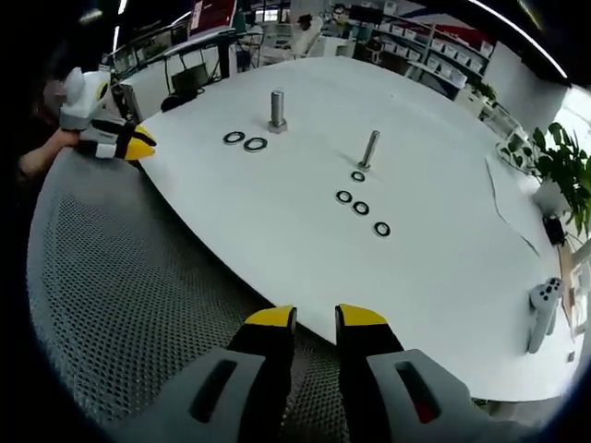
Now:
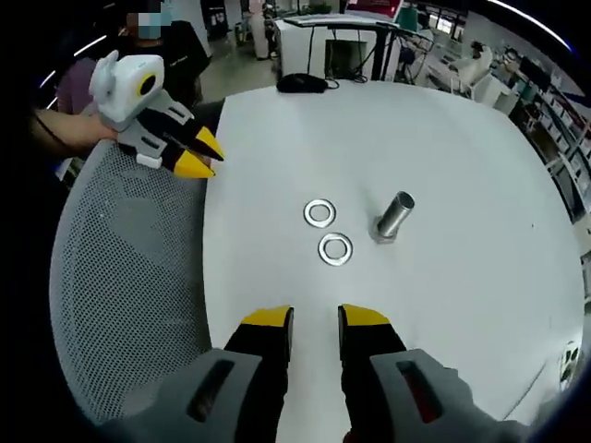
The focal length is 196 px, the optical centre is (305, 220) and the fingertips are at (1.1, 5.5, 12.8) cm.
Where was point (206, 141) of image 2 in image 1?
[142, 132]
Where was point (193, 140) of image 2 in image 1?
[133, 133]
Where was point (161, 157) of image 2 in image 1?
[116, 143]
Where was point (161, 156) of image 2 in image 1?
[116, 143]
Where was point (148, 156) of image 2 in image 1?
[107, 144]
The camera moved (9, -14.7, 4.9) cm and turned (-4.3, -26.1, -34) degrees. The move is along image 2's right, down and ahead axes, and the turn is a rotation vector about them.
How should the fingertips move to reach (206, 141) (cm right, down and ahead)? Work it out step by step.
In image 1: (142, 132)
Lens distortion: too large to triangulate
Depth ≈ 19.6 cm
Right of the camera ≈ -11.8 cm
Down from the camera ≈ -9.4 cm
From the fingertips = (right, down, depth) − fingertips = (-11.8, -9.4, 19.6) − (1.1, 5.5, 12.8) = (-12.9, -14.9, 6.8) cm
Between the fingers? no
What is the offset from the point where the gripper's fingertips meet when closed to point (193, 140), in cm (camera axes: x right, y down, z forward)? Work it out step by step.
In image 1: (133, 133)
Lens distortion: too large to triangulate
Depth ≈ 18.8 cm
Right of the camera ≈ -13.2 cm
Down from the camera ≈ -9.4 cm
From the fingertips = (right, down, depth) − fingertips = (-13.2, -9.4, 18.8) − (1.1, 5.5, 12.8) = (-14.3, -14.9, 6.0) cm
Between the fingers? no
